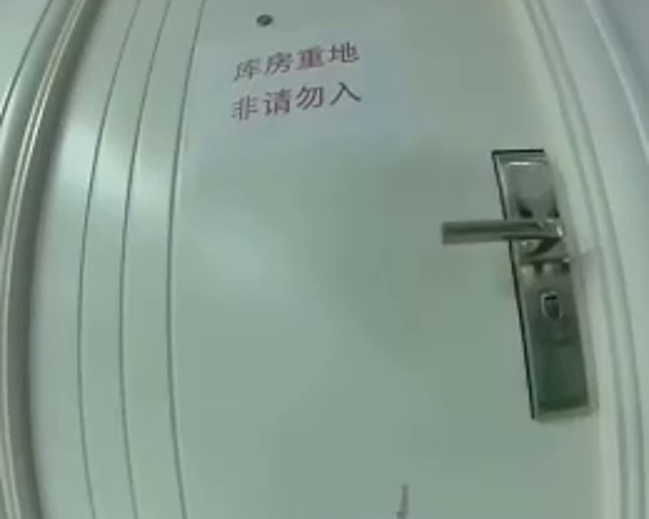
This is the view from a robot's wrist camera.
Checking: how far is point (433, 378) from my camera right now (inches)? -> 14.7 in
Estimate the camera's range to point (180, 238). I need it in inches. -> 19.3 in
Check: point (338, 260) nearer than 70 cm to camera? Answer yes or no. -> Yes
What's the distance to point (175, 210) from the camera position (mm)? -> 505 mm
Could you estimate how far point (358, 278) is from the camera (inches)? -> 16.7 in
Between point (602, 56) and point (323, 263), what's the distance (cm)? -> 45.8 cm
